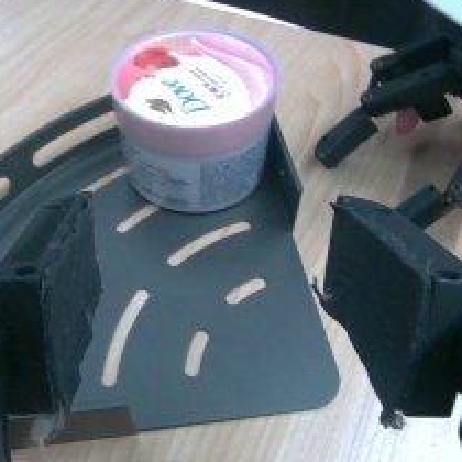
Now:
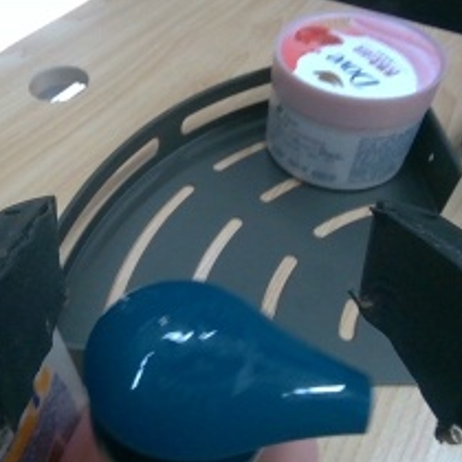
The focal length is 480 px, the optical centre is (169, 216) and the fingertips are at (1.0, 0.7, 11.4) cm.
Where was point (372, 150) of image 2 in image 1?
[216, 174]
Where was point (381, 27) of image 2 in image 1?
[221, 44]
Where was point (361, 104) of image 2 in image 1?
[190, 132]
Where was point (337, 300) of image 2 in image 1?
[186, 333]
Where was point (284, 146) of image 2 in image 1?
[136, 174]
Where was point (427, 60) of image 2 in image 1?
[261, 78]
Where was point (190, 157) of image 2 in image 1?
[48, 189]
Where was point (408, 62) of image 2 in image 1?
[241, 82]
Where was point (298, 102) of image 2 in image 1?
[132, 132]
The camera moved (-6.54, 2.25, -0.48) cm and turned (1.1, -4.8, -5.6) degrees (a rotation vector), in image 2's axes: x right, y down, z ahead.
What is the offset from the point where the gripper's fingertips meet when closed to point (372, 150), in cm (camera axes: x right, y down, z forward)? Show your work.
Same point in image 1: (216, 174)
Lens distortion: small
Without the rotation = (216, 174) rotated by (-1.1, 4.8, 5.6) degrees = (260, 190)
Parallax in x = 260 - 372 = -112 px
Pixels from centre = 260 - 169 = 91 px
Depth = (focal length · move right - pixels from centre · move ahead) / parallax = (480 · (-6.54) - 91 · (-0.48)) / (-112) = (-3139.2 - (-43.68)) / (-112) = -3095.52 / (-112) = 27.6 cm
Right of the camera = (x - centre x) · depth / focal length = (372 - 169) · 27.6 / 480 = 11.7 cm
Down from the camera = (y - centre y) · depth / focal length = (150 - 216) · 27.6 / 480 = -3.8 cm
Offset = (right, down, depth) - fingertips = (11.7, -3.8, 27.6) - (1.0, 0.7, 11.4) = (10.7, -4.5, 16.2) cm
Is that point where the fingertips would close? no
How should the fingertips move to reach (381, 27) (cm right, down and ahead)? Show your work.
Same point in image 1: (221, 44)
Lens distortion: small
Without the rotation = (221, 44) rotated by (-1.1, 4.8, 5.6) degrees = (278, 60)
Parallax in x = 278 - 381 = -103 px
Pixels from centre = 278 - 169 = 109 px
Depth = (focal length · move right - pixels from centre · move ahead) / parallax = (480 · (-6.54) - 109 · (-0.48)) / (-103) = (-3139.2 - (-52.32)) / (-103) = -3086.88 / (-103) = 30.0 cm
Right of the camera ≈ 13.4 cm
Down from the camera ≈ -11.9 cm
Offset = (right, down, depth) - fingertips = (13.4, -11.9, 30.0) - (1.0, 0.7, 11.4) = (12.4, -12.6, 18.6) cm
Is that point where the fingertips would close? no
